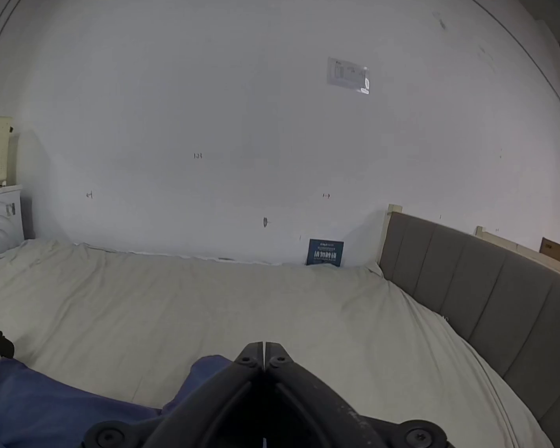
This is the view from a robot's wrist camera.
Which of these two is further from the camera: pixel column 335, row 177, pixel column 170, row 375?
Answer: Pixel column 335, row 177.
Estimate depth: pixel column 258, row 189. (in millimetres)
Answer: About 1007 mm.
quick check: pixel column 205, row 393 or pixel column 424, row 352 closer to cam?
Answer: Pixel column 205, row 393.
Would you say pixel column 105, row 82 lies more than 500 mm from where the camera is?
Answer: Yes.
Judge whether pixel column 451, row 203 lies more than 2000 mm away from the camera.
Answer: No.
Could you work out the distance between pixel column 105, row 82 and pixel column 258, row 189, in millimetres?
Answer: About 1068 mm.
I'm wondering how far pixel column 451, row 203 is from pixel column 335, row 177. (in millimetres)
Answer: About 780 mm.
